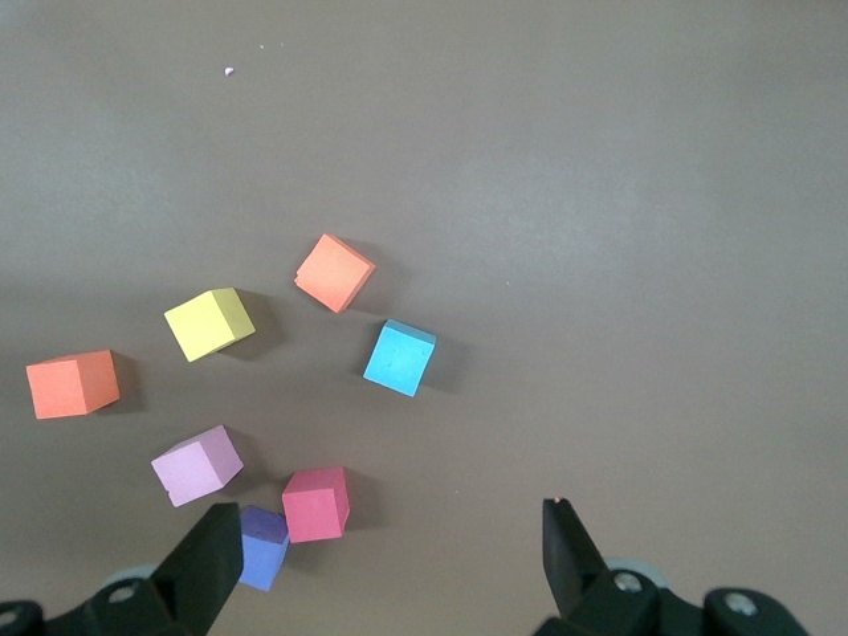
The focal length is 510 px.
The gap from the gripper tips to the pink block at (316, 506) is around 44 centimetres.
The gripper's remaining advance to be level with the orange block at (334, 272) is 38 centimetres.
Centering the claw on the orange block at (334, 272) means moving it 8 centimetres to the left and 7 centimetres up.
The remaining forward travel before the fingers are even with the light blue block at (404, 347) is 38 centimetres.
